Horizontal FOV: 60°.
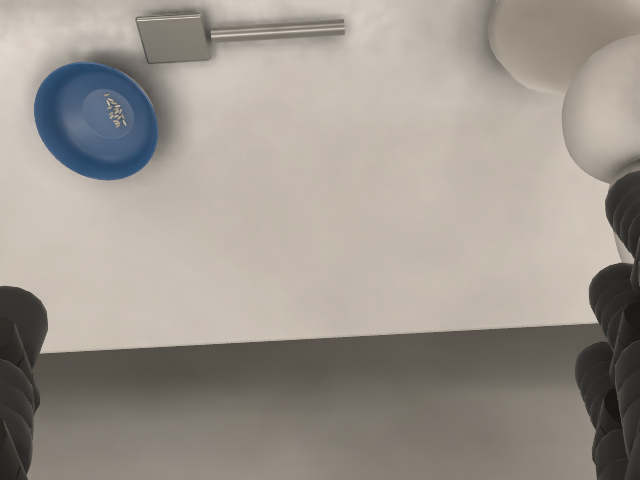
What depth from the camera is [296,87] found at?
619 mm

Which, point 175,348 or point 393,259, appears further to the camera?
point 175,348

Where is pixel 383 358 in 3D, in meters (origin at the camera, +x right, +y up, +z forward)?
(0.125, -0.233, 1.082)

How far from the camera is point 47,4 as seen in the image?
573mm

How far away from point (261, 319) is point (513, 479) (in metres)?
0.454

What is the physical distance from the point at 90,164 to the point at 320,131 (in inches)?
10.49

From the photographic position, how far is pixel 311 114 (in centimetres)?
63.5

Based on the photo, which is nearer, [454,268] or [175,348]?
[454,268]

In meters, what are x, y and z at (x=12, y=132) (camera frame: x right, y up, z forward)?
(-0.357, 0.125, 0.638)

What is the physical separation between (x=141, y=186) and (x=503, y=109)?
17.36 inches

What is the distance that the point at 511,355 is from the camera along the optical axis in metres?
1.070

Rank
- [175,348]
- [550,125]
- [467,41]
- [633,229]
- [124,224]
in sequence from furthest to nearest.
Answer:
[175,348] > [124,224] > [550,125] > [467,41] > [633,229]

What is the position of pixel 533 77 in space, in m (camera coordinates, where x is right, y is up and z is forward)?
(0.199, 0.152, 0.514)

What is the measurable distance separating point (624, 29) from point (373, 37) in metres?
0.267

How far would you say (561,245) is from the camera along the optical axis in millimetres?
727

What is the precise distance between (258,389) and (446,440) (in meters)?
0.349

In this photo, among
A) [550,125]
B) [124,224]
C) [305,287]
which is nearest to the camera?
[550,125]

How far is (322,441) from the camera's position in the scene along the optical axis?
2.996ft

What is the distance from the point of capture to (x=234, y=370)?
1074mm

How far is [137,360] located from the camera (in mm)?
1115

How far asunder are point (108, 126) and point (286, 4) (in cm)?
24.4

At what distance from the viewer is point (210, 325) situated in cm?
78.0

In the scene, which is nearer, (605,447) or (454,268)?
(605,447)
